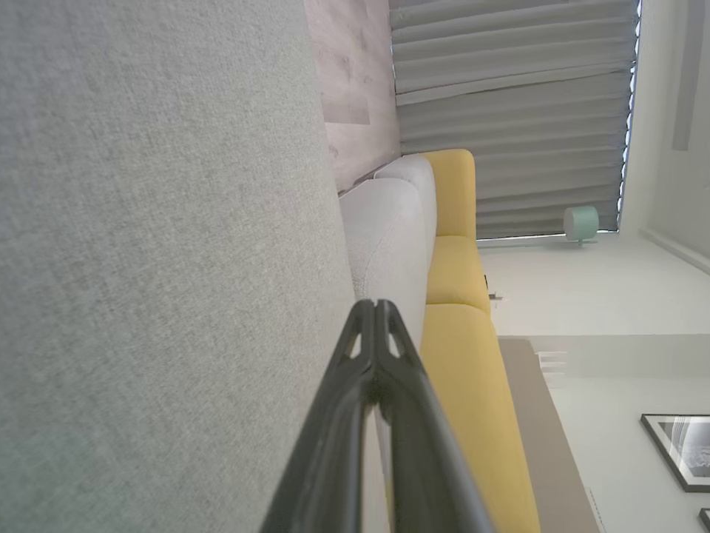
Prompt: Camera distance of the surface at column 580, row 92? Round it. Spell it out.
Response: three hundred six centimetres

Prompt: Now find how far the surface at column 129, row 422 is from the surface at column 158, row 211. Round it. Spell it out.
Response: eight centimetres

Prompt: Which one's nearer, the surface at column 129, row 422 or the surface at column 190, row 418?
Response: the surface at column 129, row 422

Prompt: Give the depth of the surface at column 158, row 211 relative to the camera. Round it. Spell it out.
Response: fifteen centimetres

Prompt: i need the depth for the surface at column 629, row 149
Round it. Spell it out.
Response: three hundred eight centimetres

